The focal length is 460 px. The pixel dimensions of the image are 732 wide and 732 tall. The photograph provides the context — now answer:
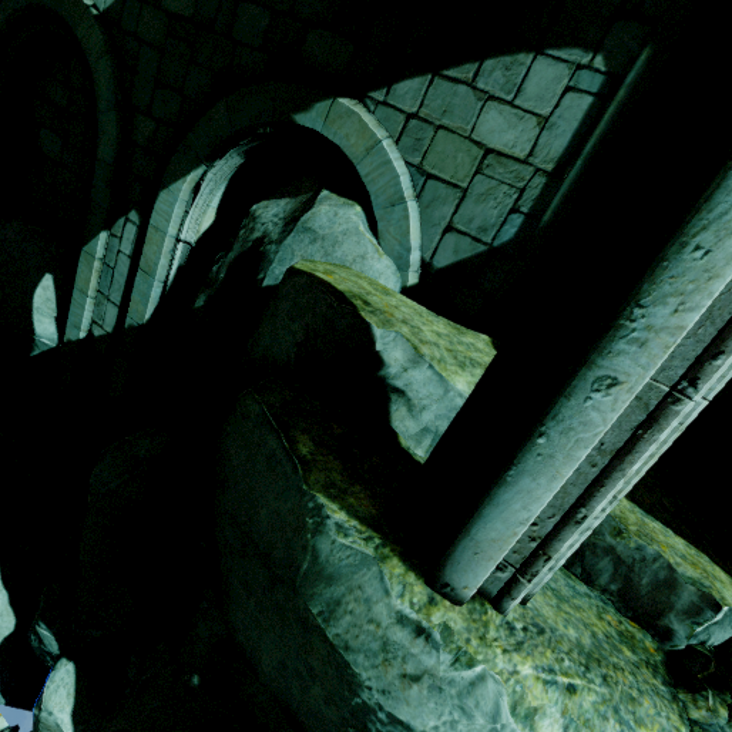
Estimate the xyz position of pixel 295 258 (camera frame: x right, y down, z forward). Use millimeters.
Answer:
(-802, -1189, 5067)

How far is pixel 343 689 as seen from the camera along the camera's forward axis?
76.9 inches

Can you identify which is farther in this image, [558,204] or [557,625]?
[558,204]

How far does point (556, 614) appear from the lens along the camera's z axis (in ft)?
7.27

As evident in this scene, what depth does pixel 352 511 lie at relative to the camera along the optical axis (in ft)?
7.38

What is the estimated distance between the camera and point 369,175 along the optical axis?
194 inches

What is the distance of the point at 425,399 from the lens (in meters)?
3.28

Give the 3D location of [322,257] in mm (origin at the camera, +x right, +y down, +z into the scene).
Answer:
(-493, -1184, 5003)

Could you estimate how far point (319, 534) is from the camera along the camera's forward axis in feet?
7.18

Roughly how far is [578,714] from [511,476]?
97cm

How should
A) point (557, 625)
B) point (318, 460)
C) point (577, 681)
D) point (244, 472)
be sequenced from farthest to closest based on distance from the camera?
point (244, 472) → point (318, 460) → point (557, 625) → point (577, 681)

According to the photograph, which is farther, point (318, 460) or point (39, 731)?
point (39, 731)

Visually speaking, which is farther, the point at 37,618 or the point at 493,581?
the point at 37,618

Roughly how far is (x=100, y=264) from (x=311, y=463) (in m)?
6.28

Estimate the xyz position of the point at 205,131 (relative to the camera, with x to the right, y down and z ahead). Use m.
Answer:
(-2.03, -2.93, 5.69)

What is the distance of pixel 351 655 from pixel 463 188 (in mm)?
4190

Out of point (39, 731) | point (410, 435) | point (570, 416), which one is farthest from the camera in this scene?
point (39, 731)

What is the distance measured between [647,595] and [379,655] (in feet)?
5.52

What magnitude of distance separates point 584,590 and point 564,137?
3.69 metres

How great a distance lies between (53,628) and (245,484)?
627 cm

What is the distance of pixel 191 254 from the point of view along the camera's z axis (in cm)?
642

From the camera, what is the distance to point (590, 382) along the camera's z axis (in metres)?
1.59

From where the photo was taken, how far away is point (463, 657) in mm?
1788
